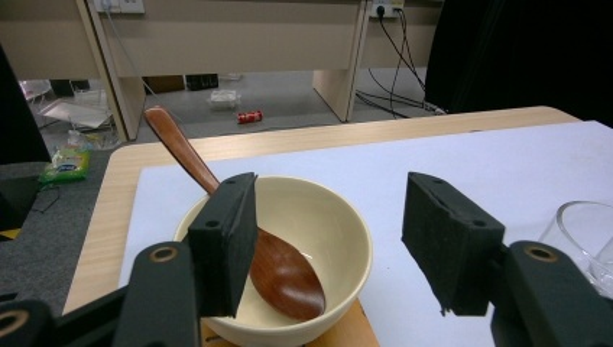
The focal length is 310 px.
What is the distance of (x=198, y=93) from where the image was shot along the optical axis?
2098 mm

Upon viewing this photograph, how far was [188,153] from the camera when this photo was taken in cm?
21.8

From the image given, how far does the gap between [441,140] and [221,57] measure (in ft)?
4.275

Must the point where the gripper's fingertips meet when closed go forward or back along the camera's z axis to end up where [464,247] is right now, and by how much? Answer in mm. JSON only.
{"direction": "back", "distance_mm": 42}

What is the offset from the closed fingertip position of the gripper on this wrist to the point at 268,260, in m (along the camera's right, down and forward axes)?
(-0.035, 0.052, 0.100)

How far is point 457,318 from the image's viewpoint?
0.232m

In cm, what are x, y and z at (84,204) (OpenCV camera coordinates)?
(-85.2, 11.8, 119.8)

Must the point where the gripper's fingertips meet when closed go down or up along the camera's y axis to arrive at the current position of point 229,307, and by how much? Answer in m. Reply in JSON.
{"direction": "down", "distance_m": 0.024}

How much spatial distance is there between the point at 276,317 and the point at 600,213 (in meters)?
0.236

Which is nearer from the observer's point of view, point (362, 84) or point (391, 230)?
point (391, 230)

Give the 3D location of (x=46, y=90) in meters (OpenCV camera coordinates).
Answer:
(-1.498, -0.485, 1.799)

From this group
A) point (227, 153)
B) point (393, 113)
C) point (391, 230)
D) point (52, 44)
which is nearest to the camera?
point (391, 230)

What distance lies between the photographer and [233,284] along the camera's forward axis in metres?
0.076

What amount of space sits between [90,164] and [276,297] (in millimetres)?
1543

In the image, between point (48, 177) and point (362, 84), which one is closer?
point (48, 177)

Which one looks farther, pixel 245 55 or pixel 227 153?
pixel 245 55

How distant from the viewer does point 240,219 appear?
0.081 metres

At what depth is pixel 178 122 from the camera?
1.773 metres

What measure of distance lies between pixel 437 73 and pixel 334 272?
164.4cm

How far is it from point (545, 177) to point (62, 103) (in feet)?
6.888

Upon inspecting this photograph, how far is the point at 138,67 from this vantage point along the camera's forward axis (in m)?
1.404

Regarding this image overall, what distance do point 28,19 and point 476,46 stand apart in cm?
182.3

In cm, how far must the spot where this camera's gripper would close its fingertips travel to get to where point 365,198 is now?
22.8

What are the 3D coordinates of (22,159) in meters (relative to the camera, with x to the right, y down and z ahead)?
(-1.005, -0.051, 1.103)

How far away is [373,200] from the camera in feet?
1.095

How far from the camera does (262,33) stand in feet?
4.822

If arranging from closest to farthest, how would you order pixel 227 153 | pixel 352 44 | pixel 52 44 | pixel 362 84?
pixel 227 153
pixel 52 44
pixel 352 44
pixel 362 84
